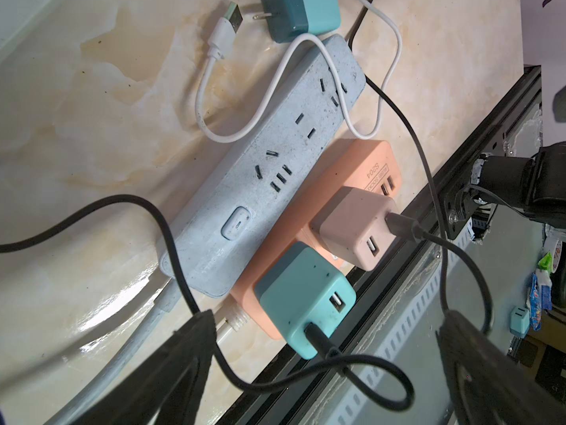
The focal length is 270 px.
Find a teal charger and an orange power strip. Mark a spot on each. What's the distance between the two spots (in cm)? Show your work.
Teal charger: pixel (303, 292), depth ~ 13.7 cm
Orange power strip: pixel (366, 168), depth ~ 21.0 cm
Offset across the image ~ 7.7 cm
Depth offset = 21.0 - 13.7 = 7.3 cm
Total distance = sqrt(offset across the image**2 + depth offset**2) = sqrt(7.7**2 + 7.3**2) = 10.6 cm
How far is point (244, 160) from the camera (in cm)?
15.0
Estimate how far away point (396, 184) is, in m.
0.237
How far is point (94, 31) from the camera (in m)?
0.126
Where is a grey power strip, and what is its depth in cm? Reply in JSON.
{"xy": [224, 222], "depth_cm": 14.7}
